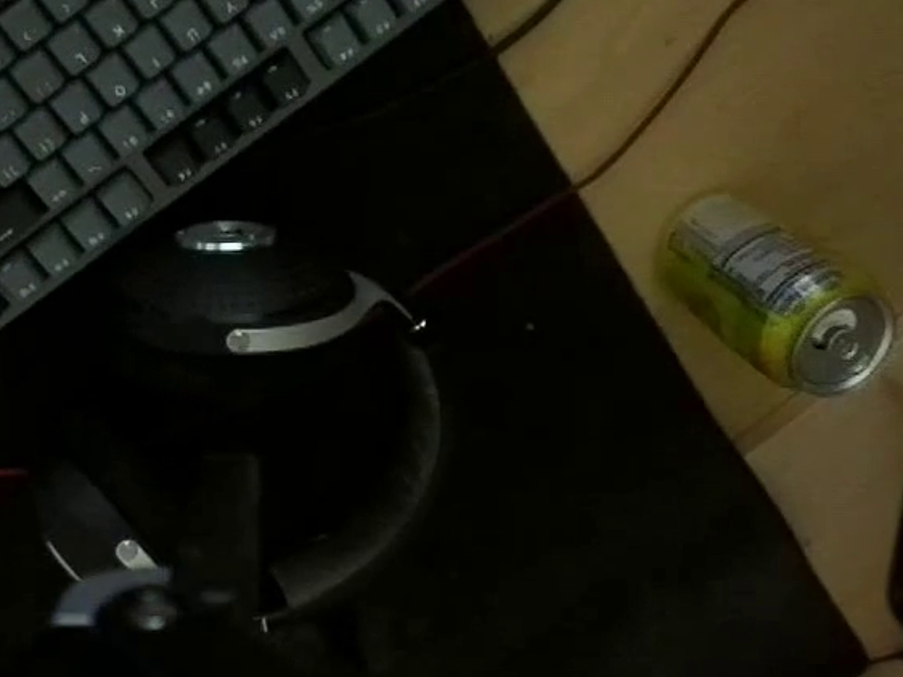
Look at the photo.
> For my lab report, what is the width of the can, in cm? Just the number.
6.1
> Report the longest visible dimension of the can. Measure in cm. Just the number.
12.7
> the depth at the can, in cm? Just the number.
55.7
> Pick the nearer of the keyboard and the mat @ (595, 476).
keyboard
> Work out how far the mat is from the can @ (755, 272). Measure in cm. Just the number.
19.0
